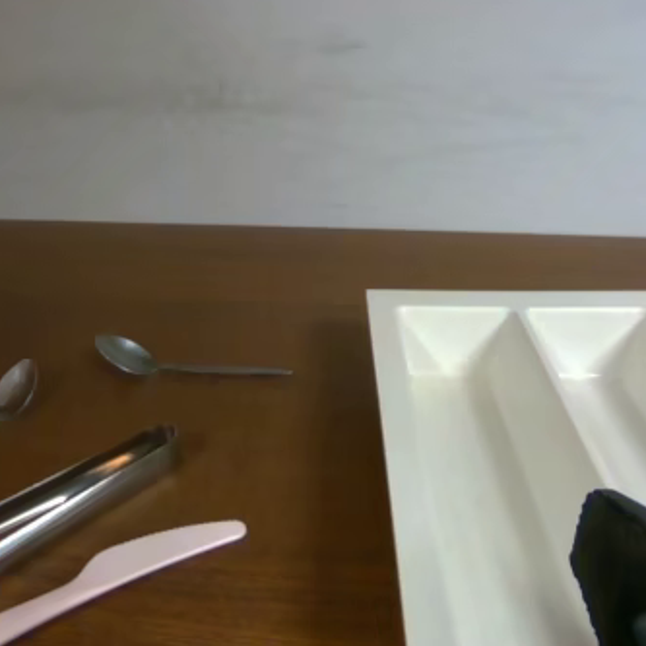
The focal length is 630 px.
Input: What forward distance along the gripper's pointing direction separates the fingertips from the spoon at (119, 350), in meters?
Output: 0.295 m.
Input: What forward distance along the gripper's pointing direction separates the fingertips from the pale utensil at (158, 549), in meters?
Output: 0.144 m.
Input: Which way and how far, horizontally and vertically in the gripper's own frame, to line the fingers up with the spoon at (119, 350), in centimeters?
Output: 11.0 cm to the left and 14.0 cm down.
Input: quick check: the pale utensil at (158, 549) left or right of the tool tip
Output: Left.
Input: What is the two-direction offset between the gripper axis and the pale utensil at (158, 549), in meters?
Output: 0.059 m to the left and 0.161 m down.
